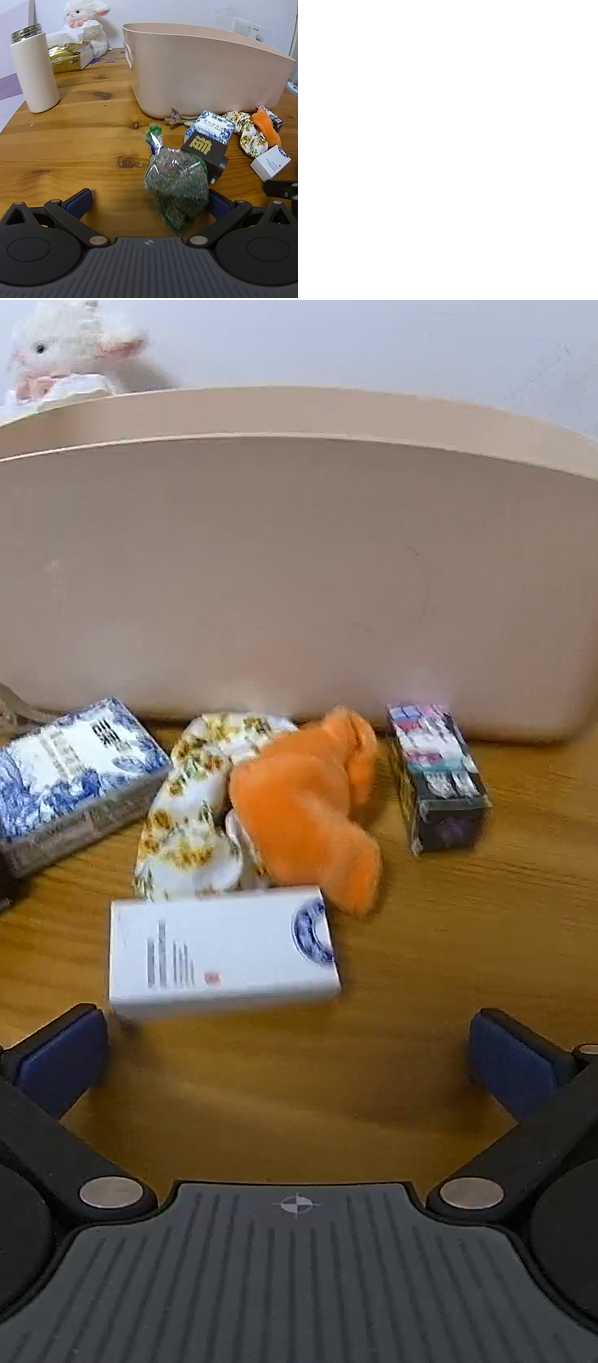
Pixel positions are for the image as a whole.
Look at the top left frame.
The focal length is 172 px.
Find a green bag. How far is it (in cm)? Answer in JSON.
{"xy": [176, 183], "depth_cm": 12.9}
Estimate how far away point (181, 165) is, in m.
0.137
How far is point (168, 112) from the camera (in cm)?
21.6
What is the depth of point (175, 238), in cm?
6.2
